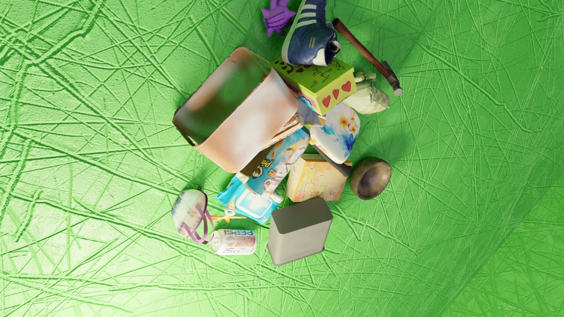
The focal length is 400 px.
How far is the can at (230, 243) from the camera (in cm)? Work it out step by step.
Edge pixels: (208, 241), (257, 241)
Real size across the view ≈ 15.2 cm
Size in the image = 257 - 208 = 49 px
Distance = focal length · real size / size in the image = 400 · 15.2 / 49 = 124.1 cm
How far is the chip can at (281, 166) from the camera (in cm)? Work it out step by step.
Edge pixels: (305, 127), (255, 194)
Real size across the view ≈ 22.9 cm
Size in the image = √((305 - 255)² + (194 - 127)²) = 84 px
Distance = focal length · real size / size in the image = 400 · 22.9 / 84 = 109.0 cm
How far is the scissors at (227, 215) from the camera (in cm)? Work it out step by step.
Edge pixels: (211, 216), (246, 217)
Real size across the view ≈ 10.6 cm
Size in the image = √((246 - 211)² + (217 - 216)²) = 35 px
Distance = focal length · real size / size in the image = 400 · 10.6 / 35 = 121.1 cm
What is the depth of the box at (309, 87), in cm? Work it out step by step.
Edge pixels: (275, 70), (354, 70)
Real size across the view ≈ 20.0 cm
Size in the image = 354 - 275 = 79 px
Distance = focal length · real size / size in the image = 400 · 20.0 / 79 = 101.3 cm
